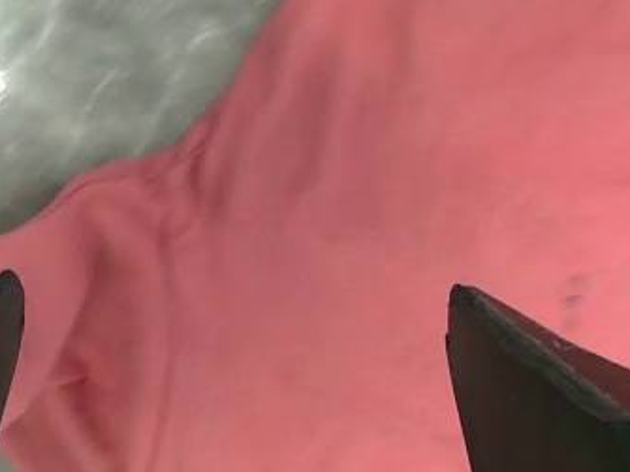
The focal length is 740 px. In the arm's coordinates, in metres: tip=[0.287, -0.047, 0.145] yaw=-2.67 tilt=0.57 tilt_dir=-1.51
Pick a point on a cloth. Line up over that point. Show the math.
Cloth: at (555, 74)
Where the gripper would land: (160, 129)
Offset right in the image ≈ 0.158 m
Offset up in the image ≈ 0.016 m
Image right, in the arm's axes = (cos(yaw), sin(yaw)) = (cos(-2.67), sin(-2.67)) = (-0.891, -0.454)
Image up, in the arm's axes = (-sin(yaw), cos(yaw)) = (0.454, -0.891)
Move = offset right * image right + offset up * image up = 0.158 * (-0.891, -0.454) + 0.016 * (0.454, -0.891) = (-0.134, -0.086) m
New position = tip + move = (0.287, -0.047) + (-0.134, -0.086) = (0.153, -0.133) m
Distance to move = sqrt((-0.134)^2 + (-0.086)^2) = 0.159 m
Lined up to begin with (within 0.02 m)? 0.159 >= 0.02, so no
